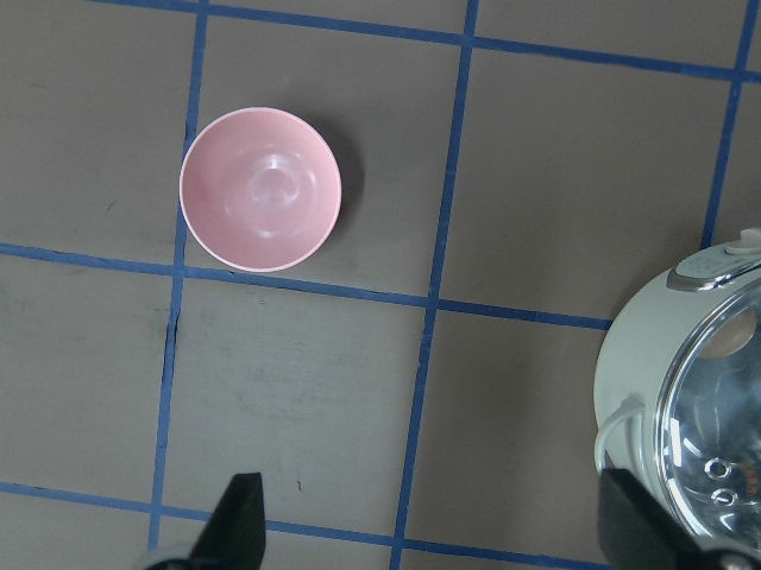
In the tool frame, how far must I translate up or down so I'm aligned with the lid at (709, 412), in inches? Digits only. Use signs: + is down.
3.3
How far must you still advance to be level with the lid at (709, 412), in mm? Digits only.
305
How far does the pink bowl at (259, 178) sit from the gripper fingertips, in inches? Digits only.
15.6
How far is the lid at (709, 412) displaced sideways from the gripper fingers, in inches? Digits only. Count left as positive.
-10.6
